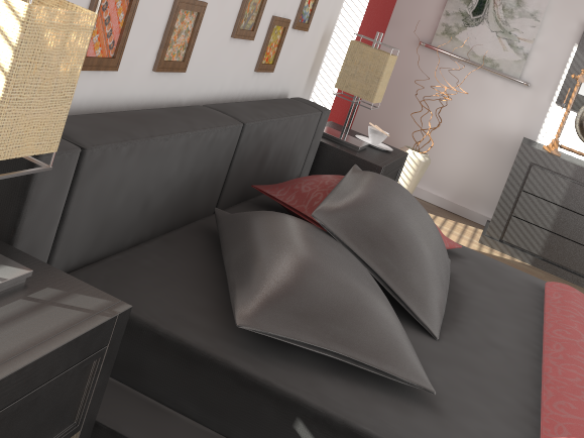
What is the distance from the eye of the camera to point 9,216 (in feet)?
5.02

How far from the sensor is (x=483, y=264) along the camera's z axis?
3133mm

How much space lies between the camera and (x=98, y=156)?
1711 millimetres

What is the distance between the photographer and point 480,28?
541 centimetres

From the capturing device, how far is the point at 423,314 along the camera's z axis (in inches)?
87.1

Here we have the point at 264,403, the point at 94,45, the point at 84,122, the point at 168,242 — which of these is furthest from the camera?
the point at 168,242

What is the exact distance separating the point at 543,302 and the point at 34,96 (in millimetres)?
2149

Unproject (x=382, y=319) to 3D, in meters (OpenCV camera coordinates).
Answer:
(0.19, 0.21, 1.85)

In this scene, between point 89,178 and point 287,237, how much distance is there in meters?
0.48

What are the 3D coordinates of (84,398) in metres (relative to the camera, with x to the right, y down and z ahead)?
(-0.32, 0.28, 1.40)

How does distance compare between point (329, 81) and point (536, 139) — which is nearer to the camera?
point (329, 81)

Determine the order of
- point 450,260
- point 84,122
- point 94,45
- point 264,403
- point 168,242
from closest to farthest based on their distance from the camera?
point 264,403, point 84,122, point 94,45, point 168,242, point 450,260

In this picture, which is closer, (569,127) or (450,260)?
(450,260)

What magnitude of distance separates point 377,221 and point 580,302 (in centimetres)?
101

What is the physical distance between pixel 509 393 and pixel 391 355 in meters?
0.39

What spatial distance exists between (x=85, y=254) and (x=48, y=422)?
579 mm

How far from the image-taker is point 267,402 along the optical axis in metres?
1.62

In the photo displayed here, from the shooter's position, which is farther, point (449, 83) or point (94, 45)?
point (449, 83)

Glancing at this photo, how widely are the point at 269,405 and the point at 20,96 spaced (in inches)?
29.5

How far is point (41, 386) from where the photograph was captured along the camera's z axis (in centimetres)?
121

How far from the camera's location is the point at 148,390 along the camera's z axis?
168cm

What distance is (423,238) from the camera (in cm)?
238

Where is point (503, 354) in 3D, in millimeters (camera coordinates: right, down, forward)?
(533, 341, 2270)
